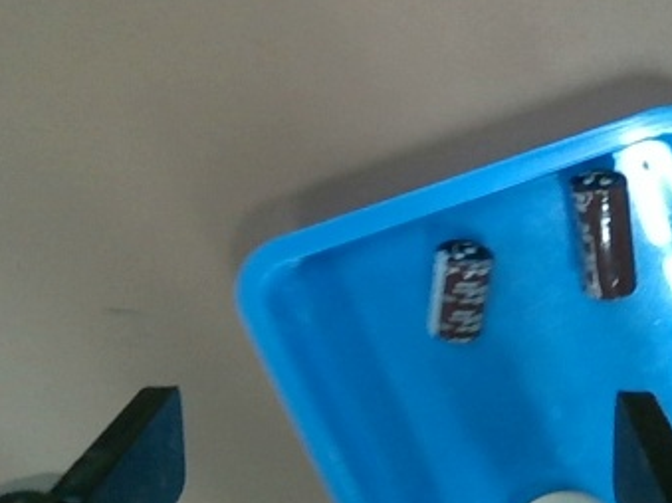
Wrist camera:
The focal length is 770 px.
Suppose a robot must pull the dark brown capacitor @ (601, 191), not push it, so it ends up further off-centre in the image. Which side of the dark brown capacitor should the gripper hold, right or left?
(A) right (B) left
Answer:
(A)
If the camera pans right, will the dark brown capacitor drift toward the middle of the frame?
(A) yes (B) no
Answer:
(A)
